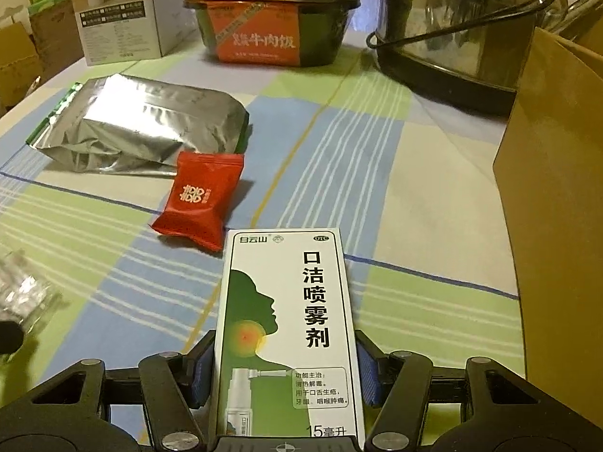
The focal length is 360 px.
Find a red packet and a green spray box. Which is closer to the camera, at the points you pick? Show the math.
Red packet: at (202, 201), depth ≈ 21.0 cm
Green spray box: at (286, 333), depth ≈ 12.5 cm
Compare the depths: 12.5 < 21.0
Closer to the camera: green spray box
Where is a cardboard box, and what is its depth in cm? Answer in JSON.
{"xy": [574, 218], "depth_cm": 12.6}
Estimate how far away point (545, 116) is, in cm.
16.0
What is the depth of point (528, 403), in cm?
6.3
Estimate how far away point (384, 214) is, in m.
0.223
